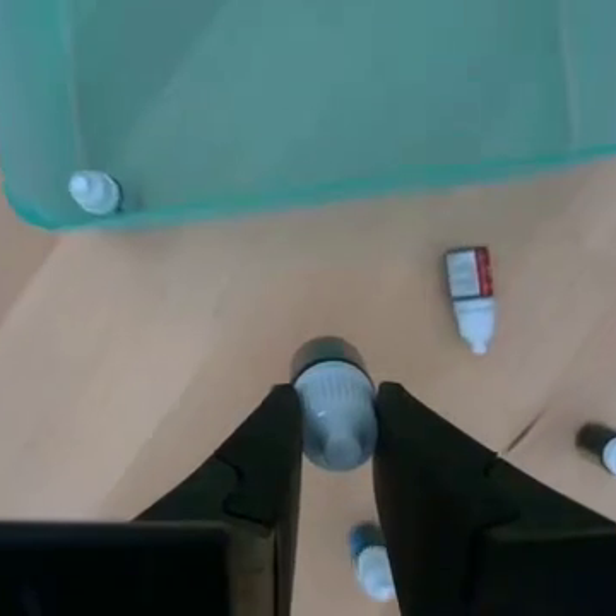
Input: Was the camera aimed too far right to have the red-labelled tiny bottle at (469,259) centred?
Output: no
Input: With pixel columns counted from the left edge, is the red-labelled tiny bottle at (469,259)'s column minus the centre column positive or negative?
Output: positive
